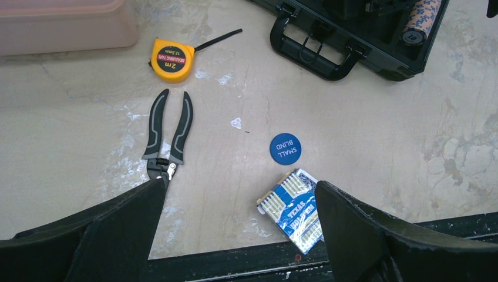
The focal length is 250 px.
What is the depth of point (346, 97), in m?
0.418
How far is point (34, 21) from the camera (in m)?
0.265
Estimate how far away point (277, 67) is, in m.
0.405
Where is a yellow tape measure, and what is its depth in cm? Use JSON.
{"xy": [171, 58], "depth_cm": 35.9}
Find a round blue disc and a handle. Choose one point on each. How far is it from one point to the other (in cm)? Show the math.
Round blue disc: pixel (286, 144), depth ≈ 38.7 cm
Handle: pixel (152, 149), depth ≈ 34.8 cm
Offset in the image plane ≈ 18.9 cm
Depth offset = 38.7 - 34.8 = 3.9 cm
Total distance = sqrt(offset in the image plane^2 + depth offset^2) = sqrt(18.9^2 + 3.9^2) = 19.3 cm
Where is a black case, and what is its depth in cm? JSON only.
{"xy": [362, 36], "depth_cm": 37.4}
